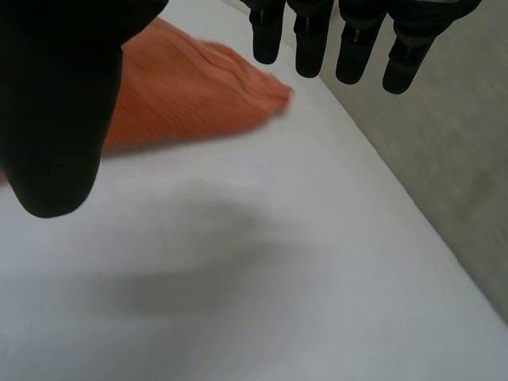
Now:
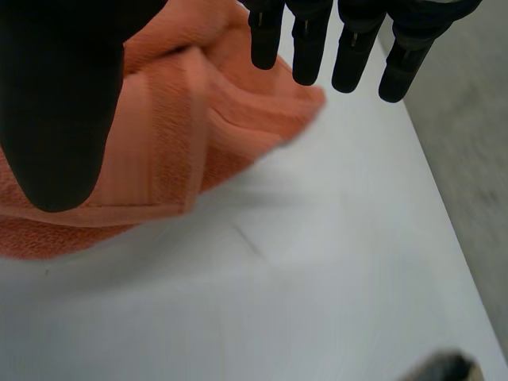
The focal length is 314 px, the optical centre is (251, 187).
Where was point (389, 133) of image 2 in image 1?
[409, 236]
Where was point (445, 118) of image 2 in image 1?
[462, 209]
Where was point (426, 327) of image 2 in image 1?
out of view
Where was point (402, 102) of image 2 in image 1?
[410, 197]
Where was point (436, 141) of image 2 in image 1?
[460, 235]
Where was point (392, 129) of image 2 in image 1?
[411, 231]
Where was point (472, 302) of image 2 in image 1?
out of view
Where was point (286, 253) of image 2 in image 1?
out of view
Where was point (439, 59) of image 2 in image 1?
[435, 151]
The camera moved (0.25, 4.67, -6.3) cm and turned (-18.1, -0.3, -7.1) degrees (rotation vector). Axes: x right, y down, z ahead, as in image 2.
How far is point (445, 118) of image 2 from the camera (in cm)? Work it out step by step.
Same point in image 1: (462, 209)
Lens distortion: small
Without the rotation = (462, 209) rotated by (18.1, 0.3, 7.1) degrees = (469, 135)
Disparity in x = 469 - 445 = 24 px
Pixels from centre = 469 - 251 = 218 px
Depth = (focal length * move right - pixels from centre * move ahead) / disparity = (314 * 0.25 - 218 * (-6.3)) / 24 = (78.5 - (-1373.4)) / 24 = 1451.9 / 24 = 60.5 cm
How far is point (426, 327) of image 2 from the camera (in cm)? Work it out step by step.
Same point in image 1: out of view, so can't triangulate
Depth ≈ 38.5 cm
